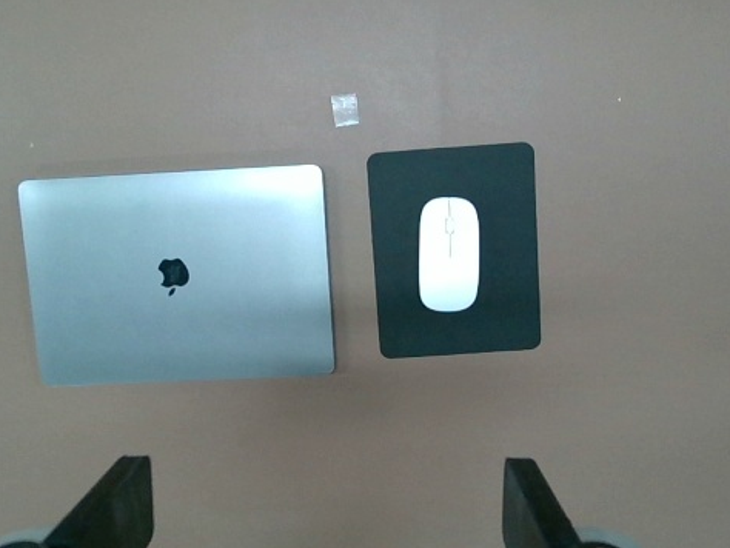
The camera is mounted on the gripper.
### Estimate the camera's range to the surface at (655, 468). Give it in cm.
~62.8 centimeters

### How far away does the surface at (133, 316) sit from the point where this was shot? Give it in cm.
~60.9 centimeters

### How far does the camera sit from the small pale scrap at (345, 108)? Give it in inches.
~22.6 inches

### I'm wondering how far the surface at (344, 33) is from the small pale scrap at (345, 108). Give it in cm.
~7.1 centimeters

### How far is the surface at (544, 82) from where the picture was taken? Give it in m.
~0.564 meters

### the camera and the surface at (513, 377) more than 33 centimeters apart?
yes

